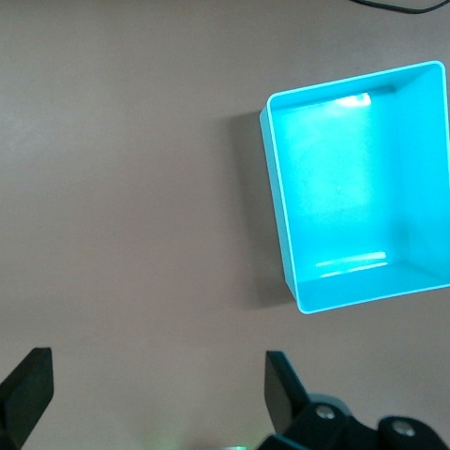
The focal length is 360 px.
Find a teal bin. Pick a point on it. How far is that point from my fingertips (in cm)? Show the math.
Where the fingertips would meet: pixel (162, 358), depth: about 16.4 cm
Teal bin: pixel (357, 147), depth: about 59.1 cm
Forward = object depth - fingertip depth = 59.1 - 16.4 = 42.7 cm
Right of the fingertips: about 29.2 cm
Down from the fingertips: about -18.9 cm
Distance = sqrt(forward^2 + right^2 + down^2) = sqrt(42.7^2 + 29.2^2 + (-18.9)^2) = 55.1 cm
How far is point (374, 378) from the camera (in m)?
0.667
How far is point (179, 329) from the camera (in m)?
0.648
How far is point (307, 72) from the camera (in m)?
0.572
